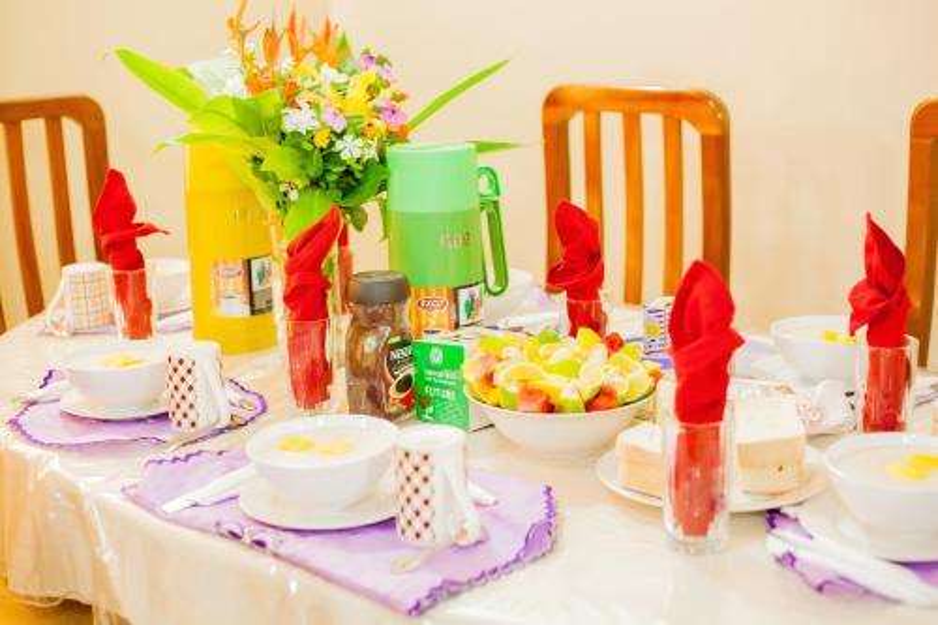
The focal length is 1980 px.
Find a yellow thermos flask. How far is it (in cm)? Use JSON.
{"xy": [227, 256], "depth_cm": 284.8}
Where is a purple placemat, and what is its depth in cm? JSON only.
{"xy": [364, 545], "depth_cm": 208.8}
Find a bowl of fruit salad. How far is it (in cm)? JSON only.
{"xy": [559, 389], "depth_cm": 228.6}
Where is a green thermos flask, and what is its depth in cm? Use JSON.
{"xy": [445, 231], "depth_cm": 263.4}
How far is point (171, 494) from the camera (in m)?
2.271
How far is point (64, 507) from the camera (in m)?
2.374
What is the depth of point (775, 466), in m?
2.138
